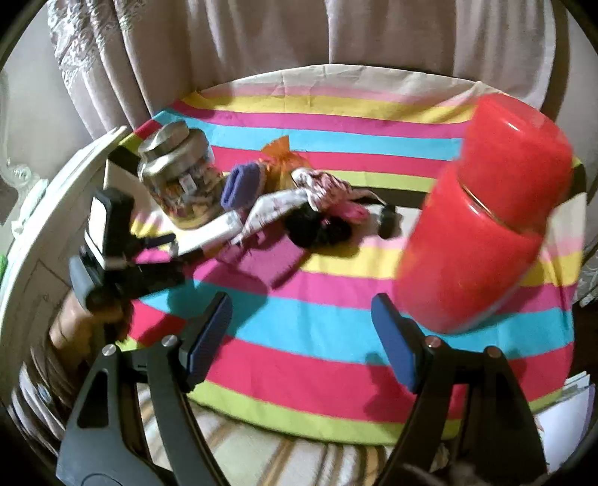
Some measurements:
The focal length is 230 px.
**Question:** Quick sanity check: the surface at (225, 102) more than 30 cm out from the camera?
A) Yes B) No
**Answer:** A

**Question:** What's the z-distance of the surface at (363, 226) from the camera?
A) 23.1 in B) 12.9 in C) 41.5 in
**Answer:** B

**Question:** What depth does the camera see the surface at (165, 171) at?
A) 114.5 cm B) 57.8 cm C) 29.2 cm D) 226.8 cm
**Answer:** C

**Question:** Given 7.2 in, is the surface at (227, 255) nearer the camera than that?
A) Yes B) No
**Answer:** B

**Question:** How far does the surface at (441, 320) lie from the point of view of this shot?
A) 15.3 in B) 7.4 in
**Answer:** B

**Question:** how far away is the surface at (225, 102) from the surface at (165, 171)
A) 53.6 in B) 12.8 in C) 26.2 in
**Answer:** B

